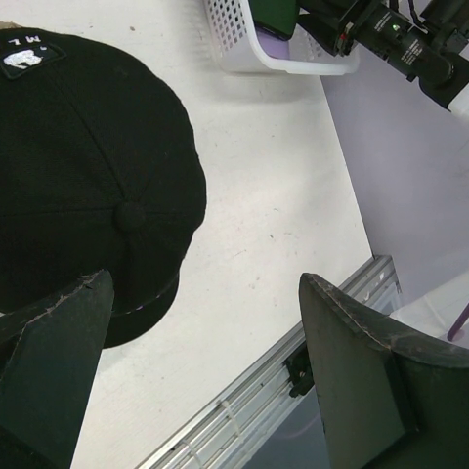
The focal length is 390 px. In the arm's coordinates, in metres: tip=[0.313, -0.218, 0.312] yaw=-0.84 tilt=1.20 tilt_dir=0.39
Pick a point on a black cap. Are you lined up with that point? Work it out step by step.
Black cap: pixel (57, 170)
Spot straight below the gripper: (14, 296)
Error right in the picture: about -0.039 m, ignoring height (the point only appears right of the landing spot because of the viewpoint)
Error up in the picture: about 0.054 m
Picture right, in the arm's axes = (cos(yaw), sin(yaw)) = (cos(-0.84), sin(-0.84)) = (0.667, -0.745)
Picture up, in the arm's axes = (-sin(yaw), cos(yaw)) = (0.745, 0.667)
Move = error right * picture right + error up * picture up = -0.039 * (0.667, -0.745) + 0.054 * (0.745, 0.667) = (0.014, 0.065) m
New position = tip + move = (0.313, -0.218) + (0.014, 0.065) = (0.327, -0.153) m
Length of the move = sqrt(0.014^2 + 0.065^2) = 0.066 m
Lined up (within 0.02 m)? 0.066 >= 0.02, so no
